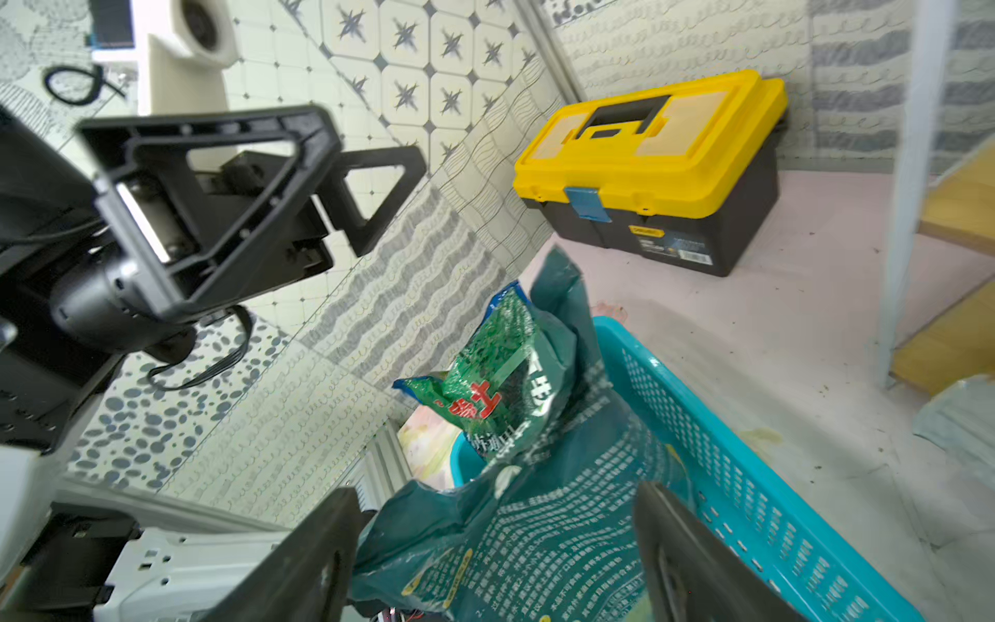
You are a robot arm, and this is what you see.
gripper centering move for the teal basket near (x=751, y=508) (centimetres) ... right 21.5 and down 18.5
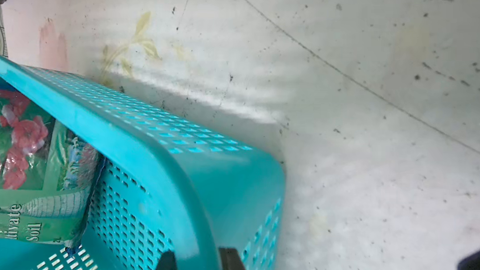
gripper centering move for the teal basket near (x=189, y=190) (centimetres) ... left 0.2 and up 3.0
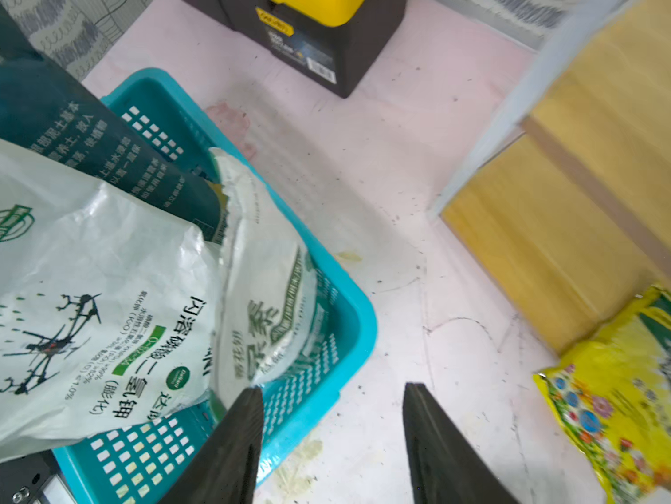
gripper centering move for the teal basket near (x=123, y=466) (centimetres) ... left 18.1 and down 19.6
